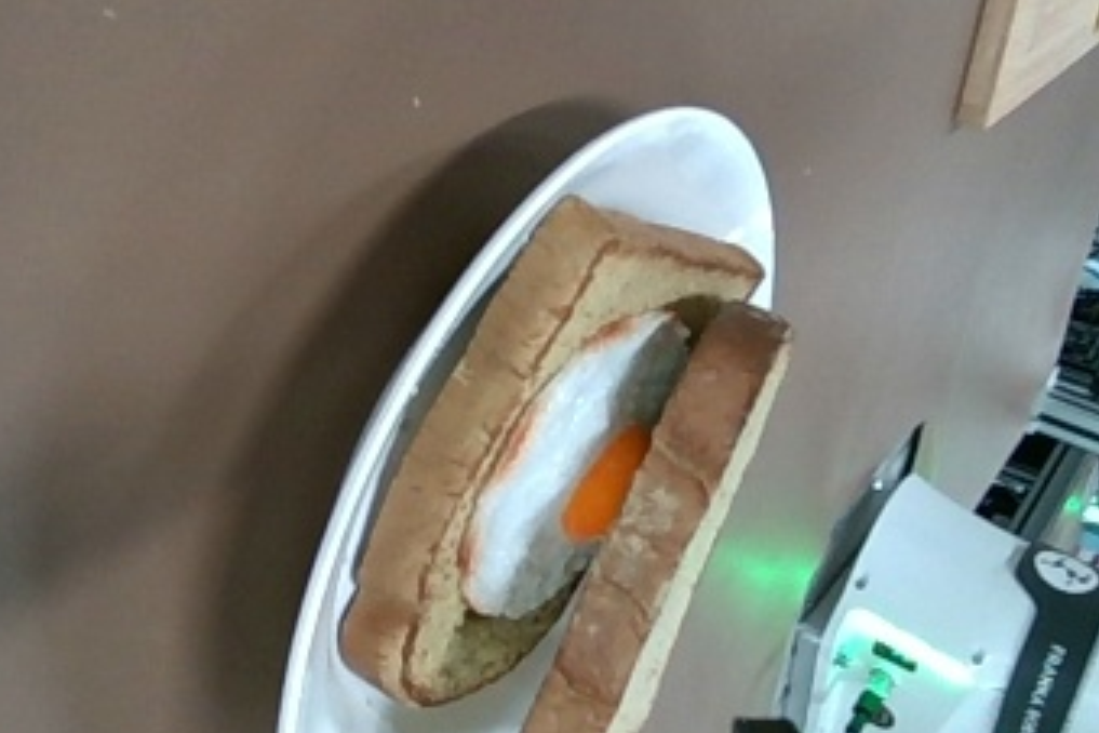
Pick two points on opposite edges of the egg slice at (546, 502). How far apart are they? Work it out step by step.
True span ≈ 8.4 cm
Edges: (491, 614), (641, 315)
Span in pixels = √((641 - 491)² + (614 - 315)²) = 335 px
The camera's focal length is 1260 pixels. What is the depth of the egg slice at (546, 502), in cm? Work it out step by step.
Distance from the camera = focal length × true span / span in pixels = 1260 × 8.4 / 335 = 31.6 cm
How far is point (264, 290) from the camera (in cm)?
24.9
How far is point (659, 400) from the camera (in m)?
0.330
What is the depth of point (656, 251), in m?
0.296
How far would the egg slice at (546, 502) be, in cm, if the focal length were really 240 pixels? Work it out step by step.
Distance from the camera = focal length × true span / span in pixels = 240 × 8.4 / 335 = 6.0 cm
